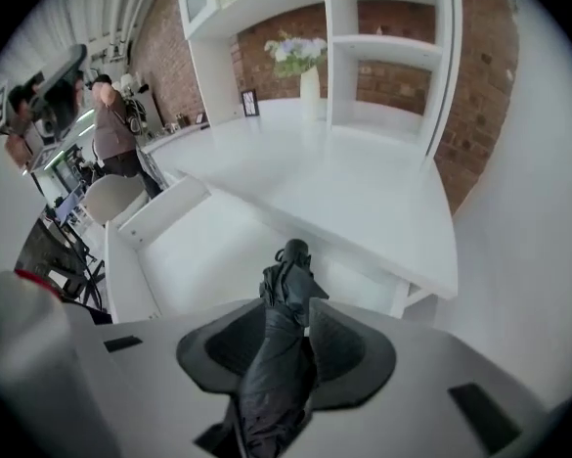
Range to the point at <262, 275>? Reply in plain English.
=> The distance between the lens and the point at <262, 275> is 0.247 m.
Range to the point at <374, 105>? Reply in plain English.
=> The distance between the lens and the point at <374, 105> is 0.404 m.
Range to the point at <161, 197>? Reply in plain English.
=> The distance between the lens and the point at <161, 197> is 0.332 m.
Range to the point at <266, 175>? Reply in plain English.
=> The distance between the lens and the point at <266, 175> is 0.232 m.
Range to the point at <274, 115>? Reply in plain English.
=> The distance between the lens and the point at <274, 115> is 0.675 m.
